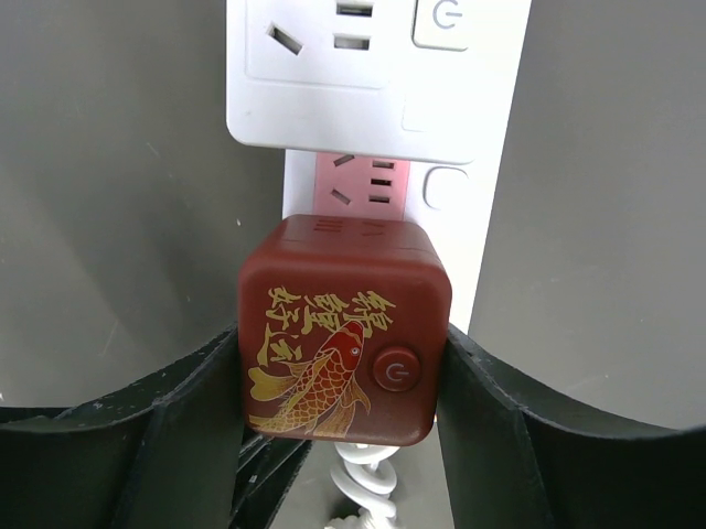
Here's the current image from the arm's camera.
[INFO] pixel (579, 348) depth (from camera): 21 centimetres
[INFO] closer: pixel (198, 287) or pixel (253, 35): pixel (253, 35)
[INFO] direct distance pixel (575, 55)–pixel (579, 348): 13 centimetres
